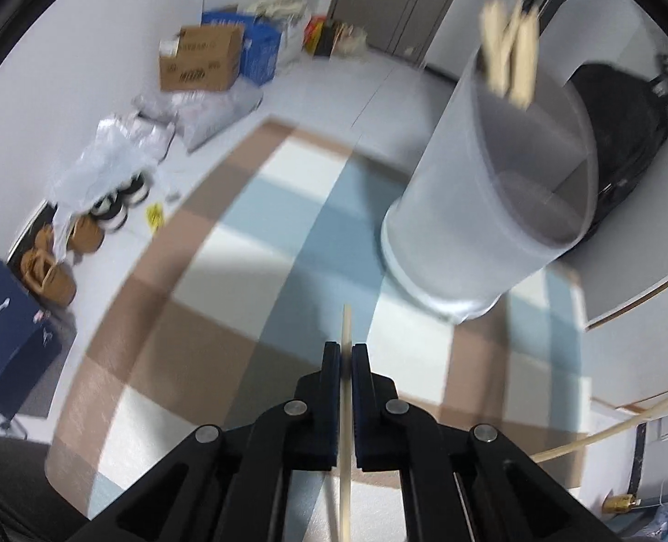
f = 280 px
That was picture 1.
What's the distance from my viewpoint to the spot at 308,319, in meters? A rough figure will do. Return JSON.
{"answer_m": 0.17}
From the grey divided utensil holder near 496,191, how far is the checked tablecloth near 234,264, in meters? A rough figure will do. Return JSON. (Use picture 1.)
{"answer_m": 0.16}
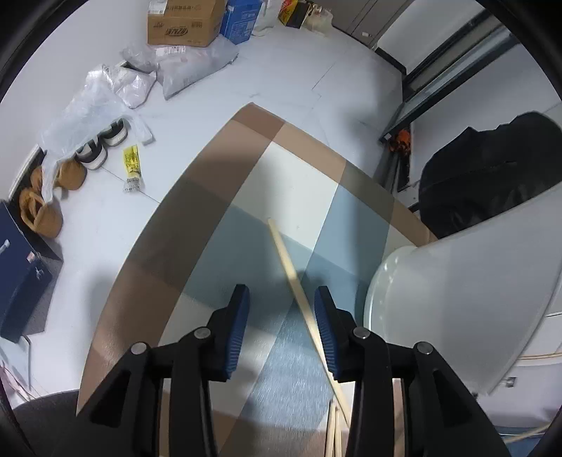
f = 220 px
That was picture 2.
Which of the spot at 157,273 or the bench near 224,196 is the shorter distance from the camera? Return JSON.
{"answer": "spot at 157,273"}
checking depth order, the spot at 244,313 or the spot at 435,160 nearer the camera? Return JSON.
{"answer": "spot at 244,313"}
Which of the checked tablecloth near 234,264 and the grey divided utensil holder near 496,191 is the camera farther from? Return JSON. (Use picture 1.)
{"answer": "checked tablecloth"}
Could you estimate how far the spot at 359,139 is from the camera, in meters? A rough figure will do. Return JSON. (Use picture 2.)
{"answer_m": 0.79}
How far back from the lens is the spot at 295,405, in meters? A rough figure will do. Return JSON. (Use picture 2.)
{"answer_m": 0.10}
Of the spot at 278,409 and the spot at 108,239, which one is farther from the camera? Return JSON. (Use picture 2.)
{"answer": "spot at 108,239"}
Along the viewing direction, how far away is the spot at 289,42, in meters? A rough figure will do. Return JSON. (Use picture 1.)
{"answer_m": 1.00}
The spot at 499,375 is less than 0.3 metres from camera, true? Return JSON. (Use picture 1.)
{"answer": true}
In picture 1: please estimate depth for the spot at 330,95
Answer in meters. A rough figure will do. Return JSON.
{"answer_m": 1.13}
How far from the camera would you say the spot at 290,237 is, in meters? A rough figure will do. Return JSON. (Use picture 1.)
{"answer_m": 0.20}
